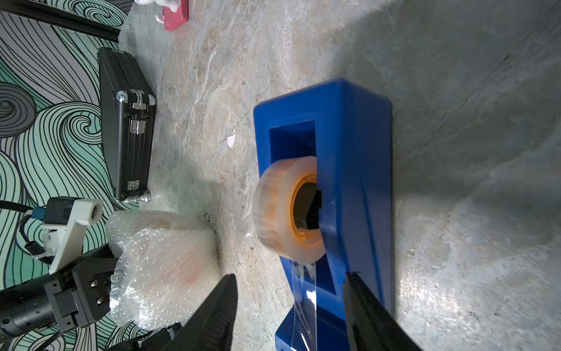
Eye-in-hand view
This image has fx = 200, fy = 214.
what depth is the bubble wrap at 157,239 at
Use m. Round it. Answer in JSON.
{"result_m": 0.21}

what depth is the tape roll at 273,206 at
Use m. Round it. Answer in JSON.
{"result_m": 0.09}

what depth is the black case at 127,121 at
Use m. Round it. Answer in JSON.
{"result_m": 0.40}

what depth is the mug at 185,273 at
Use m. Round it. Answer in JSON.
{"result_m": 0.24}

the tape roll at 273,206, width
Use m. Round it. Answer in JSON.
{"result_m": 0.03}

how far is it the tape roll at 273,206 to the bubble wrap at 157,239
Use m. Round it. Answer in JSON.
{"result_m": 0.19}

